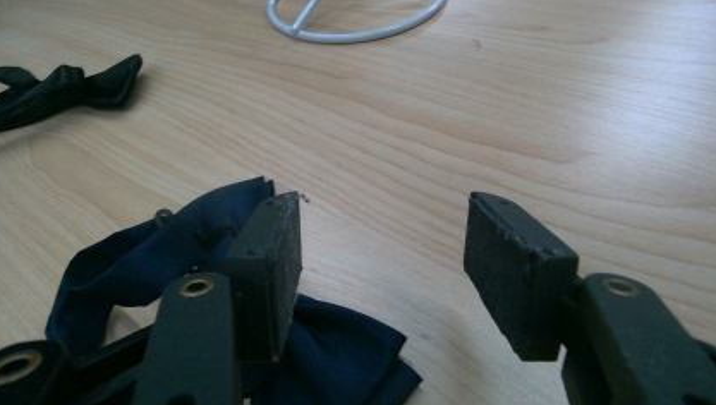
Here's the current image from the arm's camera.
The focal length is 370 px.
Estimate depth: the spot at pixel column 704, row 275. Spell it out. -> Thirteen centimetres.
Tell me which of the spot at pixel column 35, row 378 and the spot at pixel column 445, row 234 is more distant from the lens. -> The spot at pixel column 445, row 234.
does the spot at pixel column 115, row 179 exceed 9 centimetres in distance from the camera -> Yes.
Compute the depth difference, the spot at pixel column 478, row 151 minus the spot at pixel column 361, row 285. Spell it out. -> Three centimetres.
